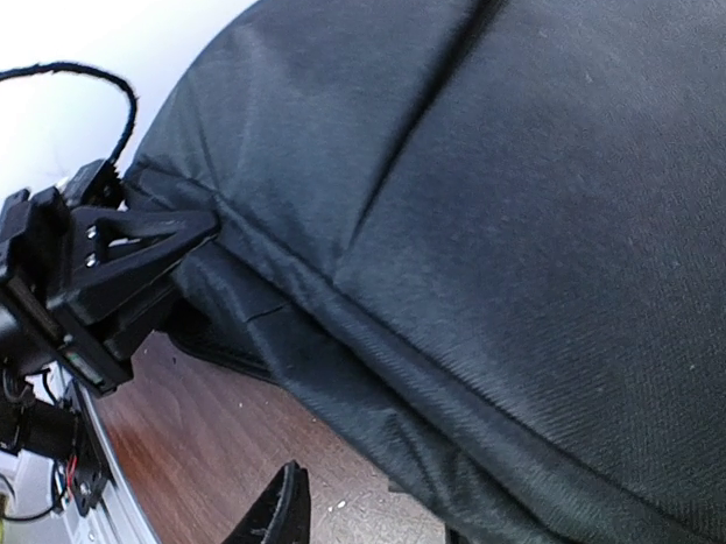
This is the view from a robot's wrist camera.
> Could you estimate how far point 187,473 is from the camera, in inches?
9 in
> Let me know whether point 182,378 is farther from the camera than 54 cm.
no
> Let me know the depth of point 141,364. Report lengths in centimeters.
34 cm
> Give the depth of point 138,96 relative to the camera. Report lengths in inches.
19 in
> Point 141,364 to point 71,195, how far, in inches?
8 in
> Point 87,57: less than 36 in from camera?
yes
